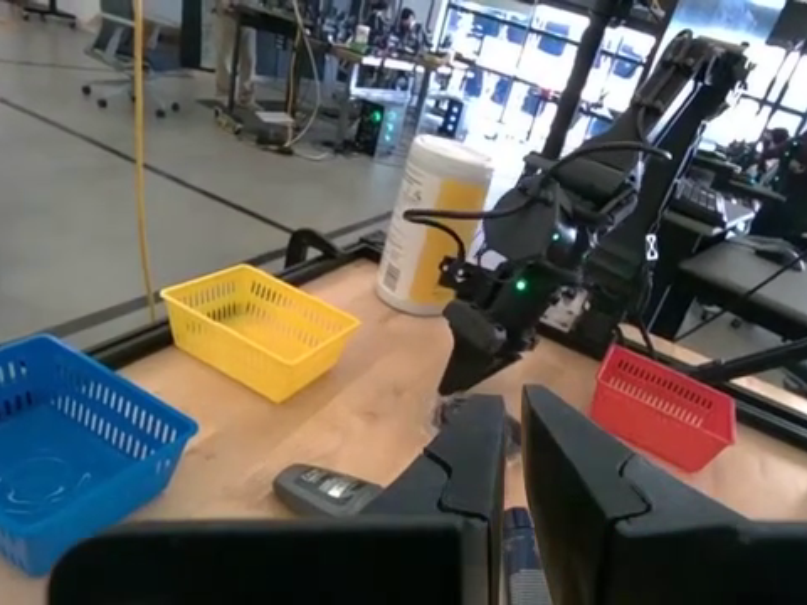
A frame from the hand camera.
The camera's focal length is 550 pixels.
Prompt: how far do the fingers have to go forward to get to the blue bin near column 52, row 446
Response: around 8.8 inches

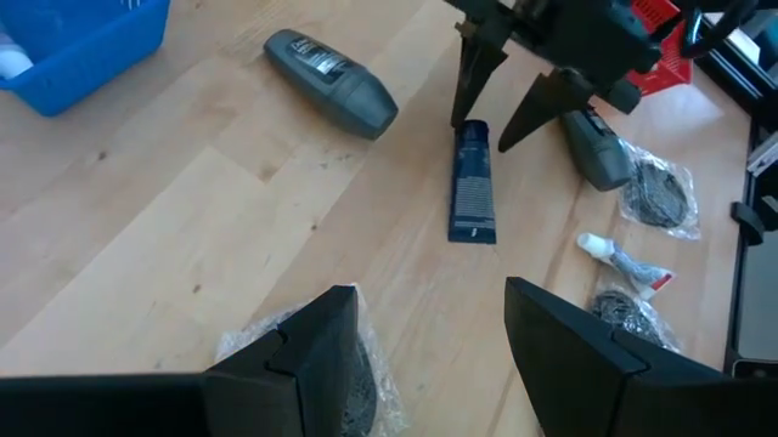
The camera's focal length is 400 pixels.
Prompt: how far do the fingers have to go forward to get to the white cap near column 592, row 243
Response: around 9.3 inches

